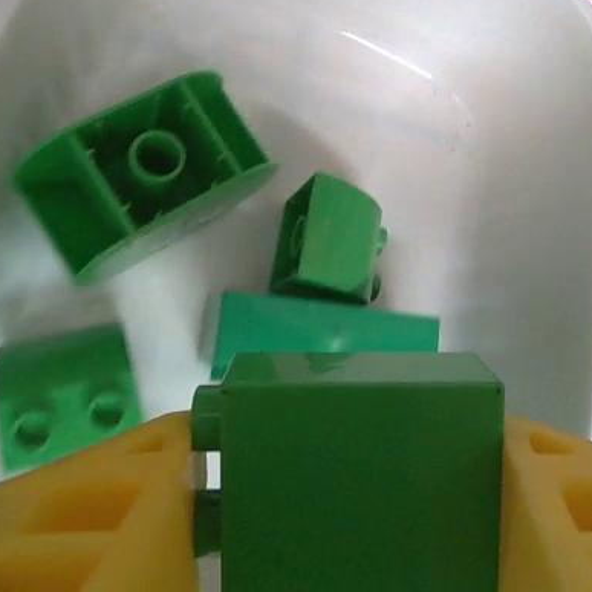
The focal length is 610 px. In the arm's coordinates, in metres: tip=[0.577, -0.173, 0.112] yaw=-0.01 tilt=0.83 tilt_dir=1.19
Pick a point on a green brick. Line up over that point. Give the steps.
Green brick: at (361, 462)
Spot straight below the gripper: (339, 448)
Error right in the picture ~ -0.003 m
Error up in the picture ~ -0.001 m
Picture right, in the arm's axes = (cos(yaw), sin(yaw)) = (cos(-0.01), sin(-0.01)) = (1.000, -0.010)
Picture up, in the arm's axes = (-sin(yaw), cos(yaw)) = (0.010, 1.000)
Move = error right * picture right + error up * picture up = -0.003 * (1.000, -0.010) + (-0.001) * (0.010, 1.000) = (-0.003, -0.001) m
New position = tip + move = (0.577, -0.173) + (-0.003, -0.001) = (0.574, -0.174) m
Length of the move = sqrt((-0.003)**2 + (-0.001)**2) = 0.003 m
Lined up before the move (within 0.02 m)? 0.003 < 0.02, so yes
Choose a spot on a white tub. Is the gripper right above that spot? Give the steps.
White tub: at (563, 87)
Spot straight below the gripper: (339, 448)
Error right in the picture ~ 0.094 m
Error up in the picture ~ 0.105 m
Picture right, in the arm's axes = (cos(yaw), sin(yaw)) = (cos(-0.01), sin(-0.01)) = (1.000, -0.010)
Picture up, in the arm's axes = (-sin(yaw), cos(yaw)) = (0.010, 1.000)
Move = error right * picture right + error up * picture up = 0.094 * (1.000, -0.010) + 0.105 * (0.010, 1.000) = (0.095, 0.104) m
New position = tip + move = (0.577, -0.173) + (0.095, 0.104) = (0.672, -0.069) m
Length of the move = sqrt(0.095**2 + 0.104**2) = 0.141 m
Lined up (within 0.02 m)? 0.141 >= 0.02, so no
